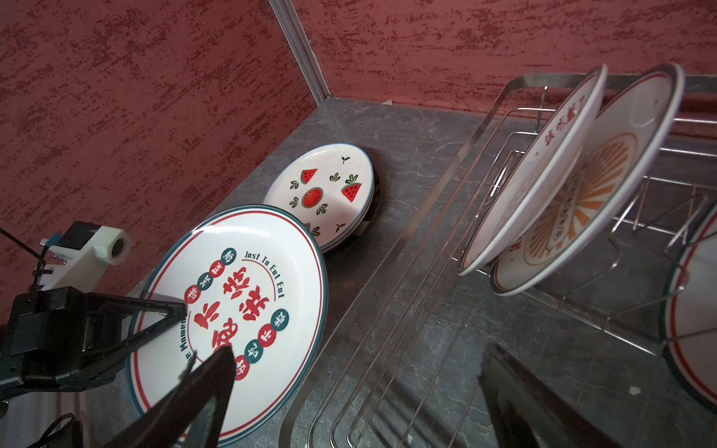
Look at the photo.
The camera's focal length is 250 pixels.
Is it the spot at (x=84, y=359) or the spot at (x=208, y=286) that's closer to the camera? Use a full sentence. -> Between the spot at (x=208, y=286) and the spot at (x=84, y=359), the nearer to the camera turns out to be the spot at (x=84, y=359).
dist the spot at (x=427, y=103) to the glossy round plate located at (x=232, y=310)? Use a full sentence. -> The estimated distance from the glossy round plate located at (x=232, y=310) to the spot at (x=427, y=103) is 497 millimetres.
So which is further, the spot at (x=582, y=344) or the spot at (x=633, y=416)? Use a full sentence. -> As for the spot at (x=582, y=344) and the spot at (x=633, y=416), the farther away is the spot at (x=582, y=344).
